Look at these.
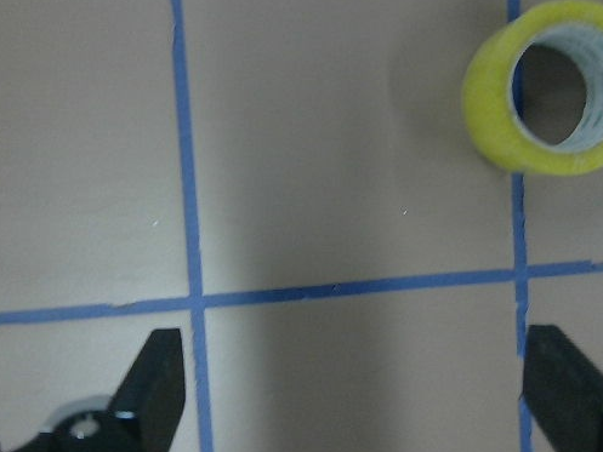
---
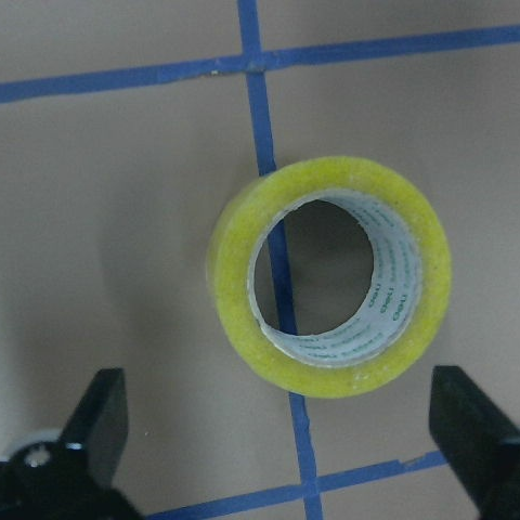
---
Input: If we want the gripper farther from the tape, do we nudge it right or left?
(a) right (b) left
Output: (b)
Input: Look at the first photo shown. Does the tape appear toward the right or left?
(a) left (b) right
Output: (b)
